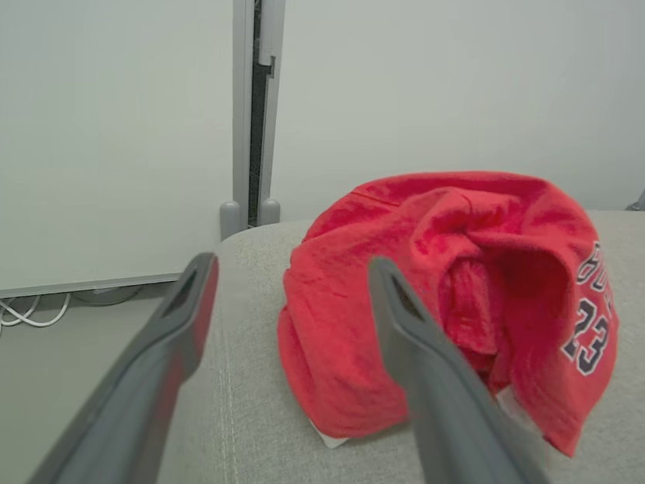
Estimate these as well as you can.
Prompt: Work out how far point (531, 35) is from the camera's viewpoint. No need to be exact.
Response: About 28in from the camera.

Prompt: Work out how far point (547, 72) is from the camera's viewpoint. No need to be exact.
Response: About 31in from the camera.

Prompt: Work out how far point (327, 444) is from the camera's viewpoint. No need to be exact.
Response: About 9in from the camera.

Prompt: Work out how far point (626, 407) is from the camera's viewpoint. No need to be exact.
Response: About 11in from the camera.

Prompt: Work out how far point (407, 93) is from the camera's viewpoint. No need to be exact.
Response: About 28in from the camera.

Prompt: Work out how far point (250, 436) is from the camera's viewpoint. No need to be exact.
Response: About 10in from the camera.

